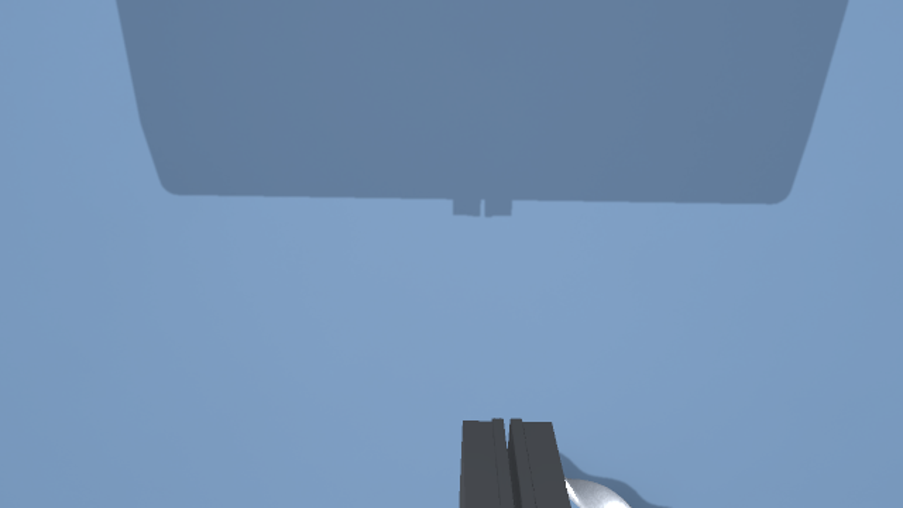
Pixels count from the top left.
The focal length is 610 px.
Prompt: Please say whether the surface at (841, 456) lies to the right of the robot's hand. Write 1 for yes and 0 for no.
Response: 1

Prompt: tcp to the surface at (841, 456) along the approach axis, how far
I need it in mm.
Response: Around 64mm.

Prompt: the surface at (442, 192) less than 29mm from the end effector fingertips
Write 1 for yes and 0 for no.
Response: 0

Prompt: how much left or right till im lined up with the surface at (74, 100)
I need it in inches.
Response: 3.5in left.

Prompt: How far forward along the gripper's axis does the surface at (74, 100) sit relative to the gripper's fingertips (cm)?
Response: Around 5.9cm.

